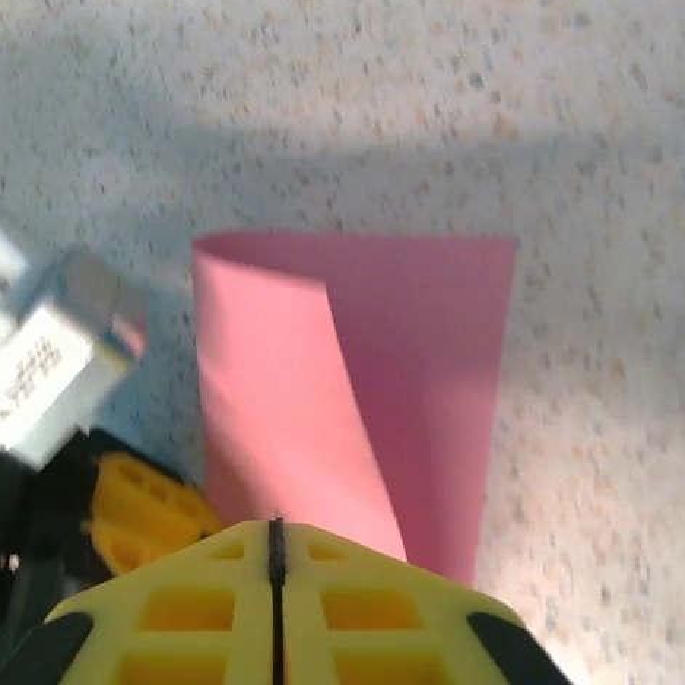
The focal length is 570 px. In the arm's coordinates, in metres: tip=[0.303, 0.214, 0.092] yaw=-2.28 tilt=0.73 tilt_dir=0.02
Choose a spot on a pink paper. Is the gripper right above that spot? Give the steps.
Pink paper: at (349, 348)
Where the gripper would land: (429, 472)
Error right in the image ≈ -0.024 m
Error up in the image ≈ 0.037 m
Image right, in the arm's axes = (cos(yaw), sin(yaw)) = (cos(-2.28), sin(-2.28)) = (-0.651, -0.759)
Image up, in the arm's axes = (-sin(yaw), cos(yaw)) = (0.759, -0.651)
Move = error right · image right + error up · image up = -0.024 · (-0.651, -0.759) + 0.037 · (0.759, -0.651) = (0.044, -0.006) m
New position = tip + move = (0.303, 0.214) + (0.044, -0.006) = (0.347, 0.208) m
Distance to move = √(0.044² + (-0.006)²) = 0.044 m
Lined up (within 0.02 m)? 0.044 ≥ 0.02, so no
